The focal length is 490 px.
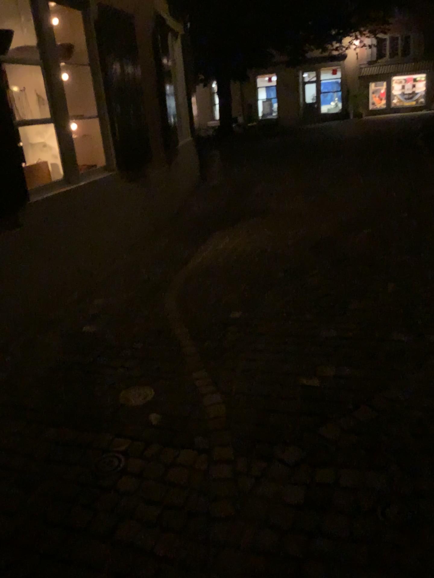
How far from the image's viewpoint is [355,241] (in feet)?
15.5

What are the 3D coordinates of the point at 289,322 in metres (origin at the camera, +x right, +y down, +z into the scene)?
(0.49, 0.27, 3.23)

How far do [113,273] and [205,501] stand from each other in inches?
105

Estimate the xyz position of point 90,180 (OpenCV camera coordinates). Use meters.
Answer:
(-1.14, -0.93, 4.40)

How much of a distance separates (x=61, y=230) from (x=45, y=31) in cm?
155

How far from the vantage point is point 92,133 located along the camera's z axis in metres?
4.67

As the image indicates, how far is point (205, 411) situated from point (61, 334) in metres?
1.41

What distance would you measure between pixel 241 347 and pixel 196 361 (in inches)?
11.7

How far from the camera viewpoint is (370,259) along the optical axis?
4.21 metres

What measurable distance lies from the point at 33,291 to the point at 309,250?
2.49m

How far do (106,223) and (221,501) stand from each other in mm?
3200

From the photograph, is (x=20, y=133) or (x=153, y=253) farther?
(x=153, y=253)

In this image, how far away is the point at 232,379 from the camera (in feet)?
8.78

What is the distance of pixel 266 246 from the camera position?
4828 mm

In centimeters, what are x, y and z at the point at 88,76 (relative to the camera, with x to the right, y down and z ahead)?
(-122, -196, 461)

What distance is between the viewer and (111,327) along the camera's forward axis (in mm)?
3434

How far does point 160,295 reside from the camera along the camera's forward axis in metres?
3.88

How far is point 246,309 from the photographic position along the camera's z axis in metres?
3.50

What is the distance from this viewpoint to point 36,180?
11.9 feet
